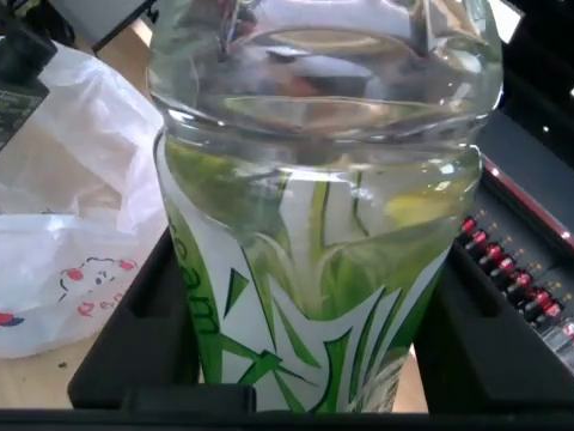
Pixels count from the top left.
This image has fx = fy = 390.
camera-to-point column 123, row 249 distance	0.258 m
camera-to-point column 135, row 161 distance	0.392 m
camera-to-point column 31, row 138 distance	0.384 m
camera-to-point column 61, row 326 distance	0.231 m
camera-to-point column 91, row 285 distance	0.244 m
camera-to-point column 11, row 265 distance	0.189 m
